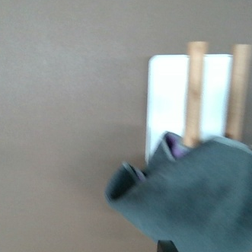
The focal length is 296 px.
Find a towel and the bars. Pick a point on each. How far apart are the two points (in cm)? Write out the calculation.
Towel: pixel (201, 203), depth ~ 27.1 cm
Bars: pixel (195, 88), depth ~ 24.7 cm
Offset across the image ~ 10.2 cm
Depth offset = 27.1 - 24.7 = 2.4 cm
Total distance = sqrt(offset across the image**2 + depth offset**2) = sqrt(10.2**2 + 2.4**2) = 10.5 cm
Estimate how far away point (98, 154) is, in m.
0.41
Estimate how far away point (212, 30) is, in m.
0.35
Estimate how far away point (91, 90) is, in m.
0.39
